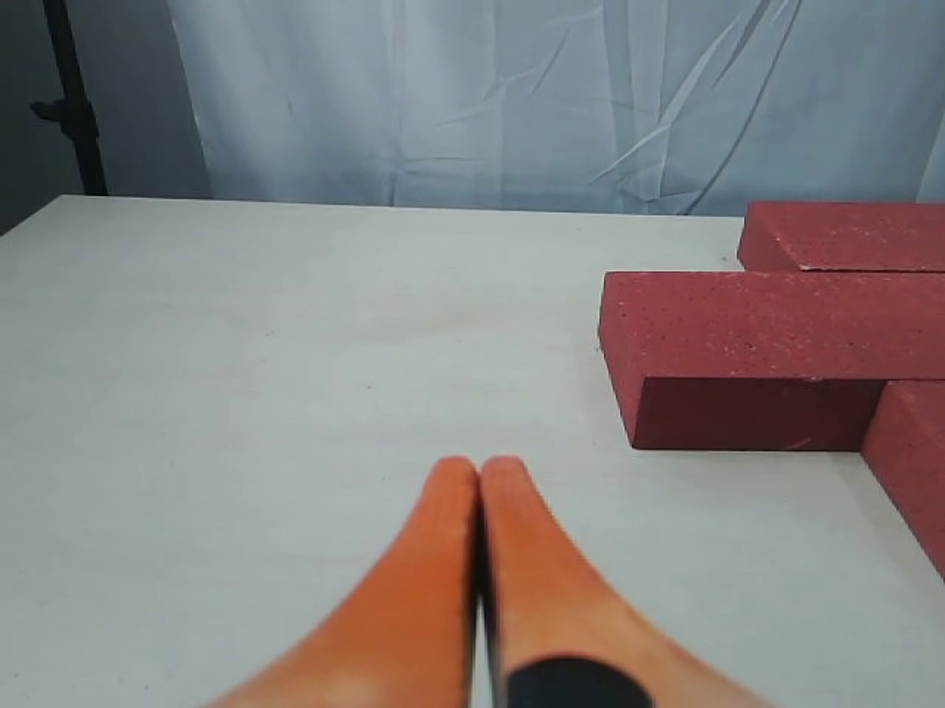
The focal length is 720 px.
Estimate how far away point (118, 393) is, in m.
0.440
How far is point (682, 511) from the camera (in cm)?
36.6
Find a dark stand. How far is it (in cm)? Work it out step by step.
Location: (67, 105)
Edge pixels: (32, 108), (86, 94)
Size in pixels = √((86 − 32)² + (108 − 94)²) = 56 px
Physical size ≈ 5.6 cm
Distance = focal length × physical size ÷ size in pixels = 720 × 5.6 ÷ 56 = 72.0 cm
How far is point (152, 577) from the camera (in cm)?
32.6
